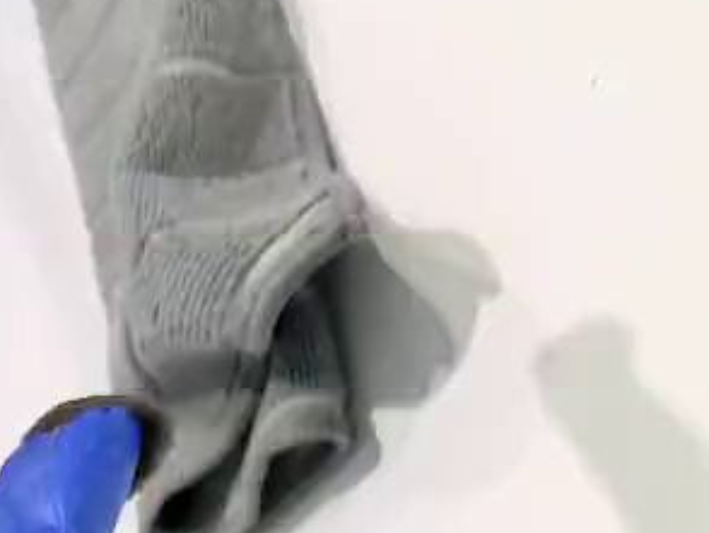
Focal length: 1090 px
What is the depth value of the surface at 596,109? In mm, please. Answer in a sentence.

The camera is separated from the surface at 596,109 by 189mm.

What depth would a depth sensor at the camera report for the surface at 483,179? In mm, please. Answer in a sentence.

The distance from the camera to the surface at 483,179 comes out to 208mm.

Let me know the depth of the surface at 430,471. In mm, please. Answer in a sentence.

The camera sees the surface at 430,471 at a depth of 212mm.

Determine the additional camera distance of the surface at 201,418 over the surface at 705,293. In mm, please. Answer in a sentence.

The distance from the camera to the surface at 201,418 exceeds that to the surface at 705,293 by 58mm.

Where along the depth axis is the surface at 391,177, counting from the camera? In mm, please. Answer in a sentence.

The surface at 391,177 has a depth from the camera of 228mm.

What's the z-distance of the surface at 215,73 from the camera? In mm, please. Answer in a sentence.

In this image, the depth of the surface at 215,73 is roughly 253mm.

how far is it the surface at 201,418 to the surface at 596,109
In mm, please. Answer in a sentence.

Going straight from the surface at 201,418 to the surface at 596,109 covers 100mm.

